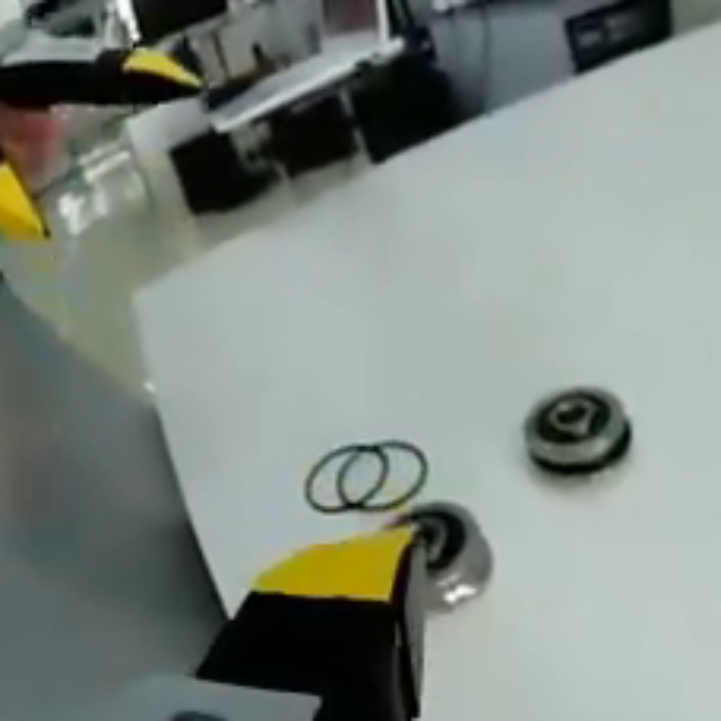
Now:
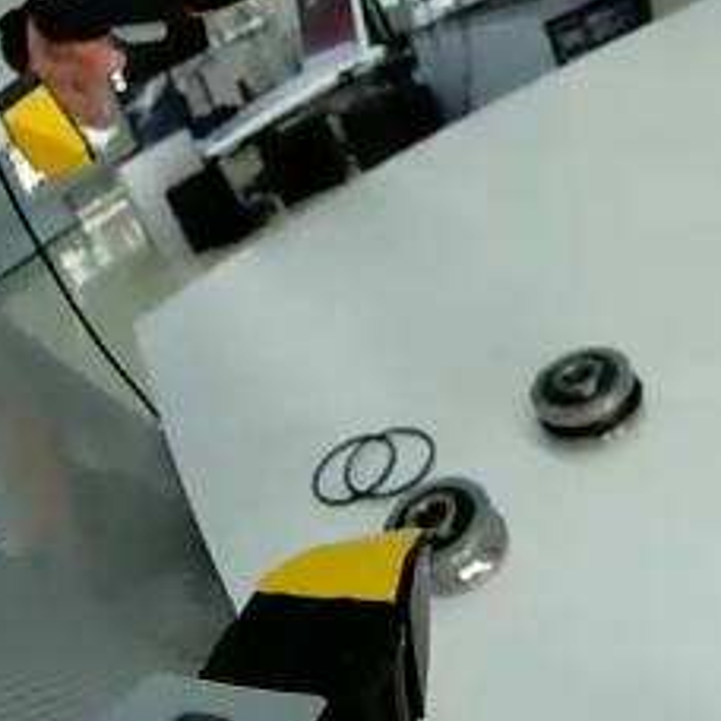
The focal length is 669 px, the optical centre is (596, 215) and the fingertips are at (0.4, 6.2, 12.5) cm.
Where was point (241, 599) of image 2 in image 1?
[235, 598]
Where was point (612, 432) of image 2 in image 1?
[601, 472]
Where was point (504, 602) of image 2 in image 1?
[495, 621]
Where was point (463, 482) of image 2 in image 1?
[453, 507]
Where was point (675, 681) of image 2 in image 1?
[667, 706]
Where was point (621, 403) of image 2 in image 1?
[611, 445]
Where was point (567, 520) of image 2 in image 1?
[557, 552]
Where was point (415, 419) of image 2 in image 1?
[409, 433]
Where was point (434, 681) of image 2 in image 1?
[426, 689]
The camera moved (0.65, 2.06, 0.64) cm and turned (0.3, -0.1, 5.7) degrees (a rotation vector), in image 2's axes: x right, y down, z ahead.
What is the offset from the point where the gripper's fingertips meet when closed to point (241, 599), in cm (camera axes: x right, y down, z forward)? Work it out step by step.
Same point in image 1: (235, 598)
Lens distortion: too large to triangulate
Estimated depth ≈ 20.9 cm
Right of the camera ≈ -14.2 cm
Down from the camera ≈ 15.4 cm
Offset = (right, down, depth) - fingertips = (-14.2, 15.4, 20.9) - (0.4, 6.2, 12.5) = (-14.6, 9.2, 8.4) cm
Between the fingers? no
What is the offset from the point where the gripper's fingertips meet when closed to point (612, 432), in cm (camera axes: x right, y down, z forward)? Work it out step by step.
Same point in image 1: (601, 472)
Lens distortion: too large to triangulate
Estimated depth ≈ 24.7 cm
Right of the camera ≈ 0.6 cm
Down from the camera ≈ 8.3 cm
Offset = (right, down, depth) - fingertips = (0.6, 8.3, 24.7) - (0.4, 6.2, 12.5) = (0.2, 2.1, 12.2) cm
Between the fingers? no
